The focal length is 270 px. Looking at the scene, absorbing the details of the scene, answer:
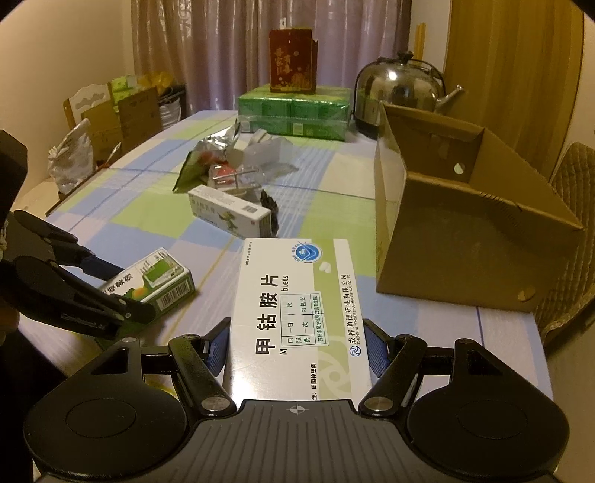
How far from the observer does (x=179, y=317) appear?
24.7 cm

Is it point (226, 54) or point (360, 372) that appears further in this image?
point (226, 54)

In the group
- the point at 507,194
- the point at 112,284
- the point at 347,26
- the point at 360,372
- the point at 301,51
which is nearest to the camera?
the point at 360,372

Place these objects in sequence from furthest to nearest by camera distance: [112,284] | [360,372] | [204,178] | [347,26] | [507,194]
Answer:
[347,26] > [204,178] > [507,194] > [112,284] > [360,372]

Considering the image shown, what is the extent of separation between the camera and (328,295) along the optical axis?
140 millimetres

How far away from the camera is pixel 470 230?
0.203 m

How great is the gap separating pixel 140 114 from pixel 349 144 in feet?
3.769

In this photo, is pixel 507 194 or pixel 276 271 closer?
pixel 276 271

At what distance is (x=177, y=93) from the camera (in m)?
1.372

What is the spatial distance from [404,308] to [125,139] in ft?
4.453

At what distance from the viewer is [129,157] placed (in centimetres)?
55.4

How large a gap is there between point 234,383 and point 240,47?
1721mm

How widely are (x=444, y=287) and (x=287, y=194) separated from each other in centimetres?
26.5

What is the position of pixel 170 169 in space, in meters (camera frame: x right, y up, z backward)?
(-0.245, 0.175, -0.493)

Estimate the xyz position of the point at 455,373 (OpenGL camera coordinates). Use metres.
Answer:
(0.044, -0.032, -0.062)

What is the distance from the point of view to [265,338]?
0.402ft

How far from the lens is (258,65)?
132.0 cm

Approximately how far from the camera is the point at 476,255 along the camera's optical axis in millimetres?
217

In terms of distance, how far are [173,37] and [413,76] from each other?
5.423 feet

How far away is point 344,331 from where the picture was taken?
0.125 m

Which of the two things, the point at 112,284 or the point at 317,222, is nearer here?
the point at 112,284

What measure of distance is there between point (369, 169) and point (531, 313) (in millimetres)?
372

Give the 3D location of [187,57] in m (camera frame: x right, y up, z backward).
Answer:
(-0.681, 1.273, -1.330)
